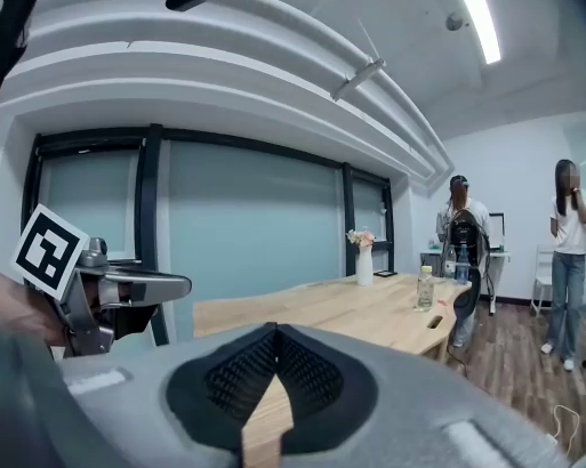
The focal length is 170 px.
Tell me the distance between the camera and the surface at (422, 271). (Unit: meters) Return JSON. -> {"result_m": 0.57}
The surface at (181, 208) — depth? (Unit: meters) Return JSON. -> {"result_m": 0.92}
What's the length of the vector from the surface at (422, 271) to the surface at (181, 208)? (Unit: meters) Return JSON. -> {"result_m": 1.25}
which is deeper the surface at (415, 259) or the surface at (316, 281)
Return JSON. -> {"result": "surface at (415, 259)"}
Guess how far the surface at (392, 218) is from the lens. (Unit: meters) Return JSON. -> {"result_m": 2.23}
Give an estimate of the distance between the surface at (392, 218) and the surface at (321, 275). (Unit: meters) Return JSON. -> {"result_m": 1.42}
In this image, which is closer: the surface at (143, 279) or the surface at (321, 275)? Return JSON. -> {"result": "surface at (143, 279)"}
